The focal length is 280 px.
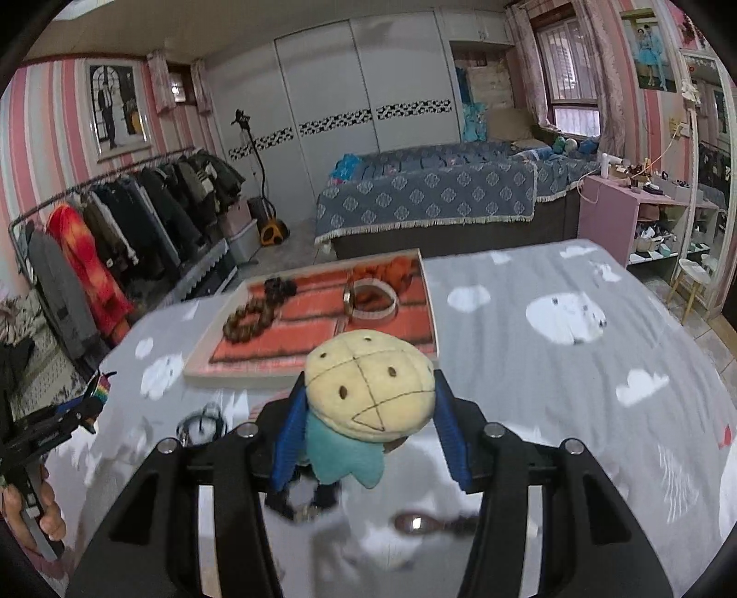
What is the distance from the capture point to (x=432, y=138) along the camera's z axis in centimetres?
294.6

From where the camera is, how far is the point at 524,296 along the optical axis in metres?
0.338

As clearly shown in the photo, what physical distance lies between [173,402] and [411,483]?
1.076 feet

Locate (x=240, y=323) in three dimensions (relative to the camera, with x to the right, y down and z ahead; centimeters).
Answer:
(-21.5, 3.6, 44.0)

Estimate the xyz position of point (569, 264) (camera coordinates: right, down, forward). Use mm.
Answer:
(318, -59, 368)

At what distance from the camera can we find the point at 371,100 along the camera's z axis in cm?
270.5

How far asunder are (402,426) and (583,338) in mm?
278

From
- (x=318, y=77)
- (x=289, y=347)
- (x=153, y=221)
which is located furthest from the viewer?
(x=318, y=77)

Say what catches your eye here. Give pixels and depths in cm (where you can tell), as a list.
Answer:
- small plush charm (369, 391): 10.0 cm
- pink cabinet (608, 215)
- pale band (372, 301)

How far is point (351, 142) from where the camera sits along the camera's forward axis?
9.862 feet

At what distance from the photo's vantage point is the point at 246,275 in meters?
2.564

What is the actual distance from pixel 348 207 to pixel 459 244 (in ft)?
2.247

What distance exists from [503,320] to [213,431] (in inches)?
14.34

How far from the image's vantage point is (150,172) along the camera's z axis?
1339mm

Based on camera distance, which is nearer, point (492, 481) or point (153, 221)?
point (492, 481)

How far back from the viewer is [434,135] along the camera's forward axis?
292.3 cm

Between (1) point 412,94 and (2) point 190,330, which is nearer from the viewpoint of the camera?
(2) point 190,330

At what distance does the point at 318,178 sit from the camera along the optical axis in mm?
3240
